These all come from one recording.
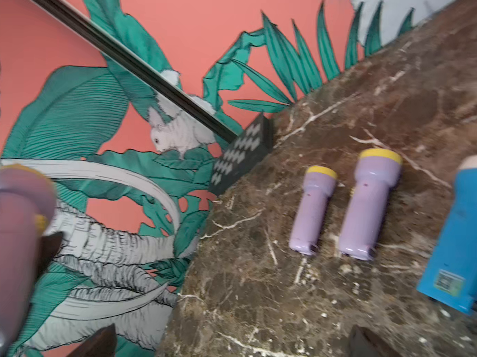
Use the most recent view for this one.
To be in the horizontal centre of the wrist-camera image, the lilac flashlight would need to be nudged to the left.
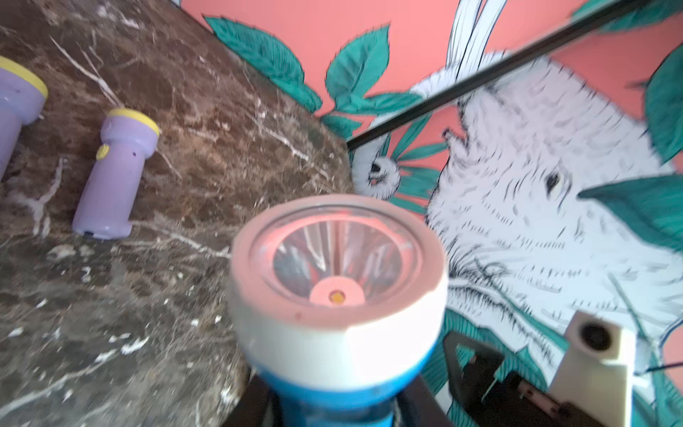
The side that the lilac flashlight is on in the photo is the left.
